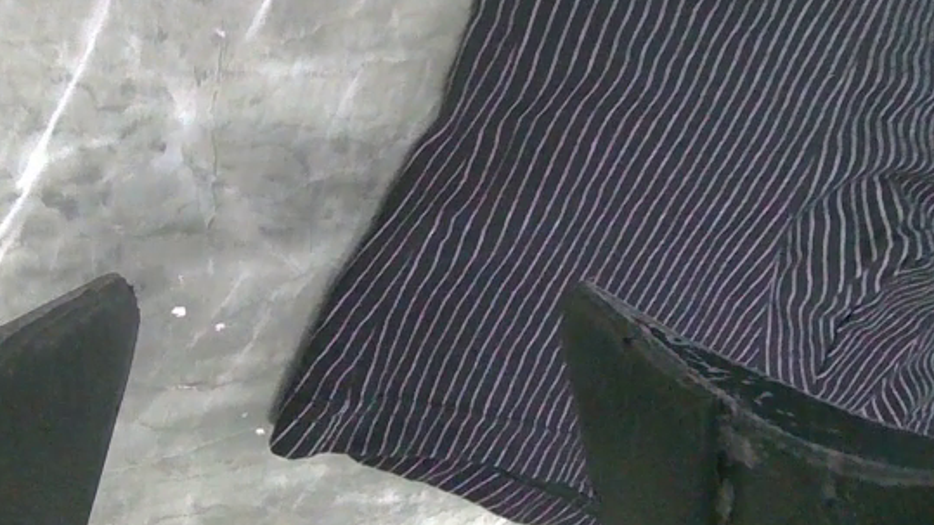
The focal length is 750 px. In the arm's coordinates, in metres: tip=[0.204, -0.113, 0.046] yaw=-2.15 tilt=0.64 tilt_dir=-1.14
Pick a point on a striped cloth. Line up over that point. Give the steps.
Striped cloth: at (773, 127)
Going straight down, the gripper lands at: (292, 220)
Offset right in the picture ≈ 0.149 m
Offset up in the picture ≈ 0.011 m
Picture right, in the arm's axes = (cos(yaw), sin(yaw)) = (cos(-2.15), sin(-2.15)) = (-0.547, -0.837)
Picture up, in the arm's axes = (-sin(yaw), cos(yaw)) = (0.837, -0.547)
Move = offset right × picture right + offset up × picture up = 0.149 × (-0.547, -0.837) + 0.011 × (0.837, -0.547) = (-0.072, -0.131) m
Goal = tip + move = (0.204, -0.113) + (-0.072, -0.131) = (0.132, -0.244) m
Length of the move = √((-0.072)² + (-0.131)²) = 0.149 m
Lined up already (within 0.02 m)? 0.149 ≥ 0.02, so no
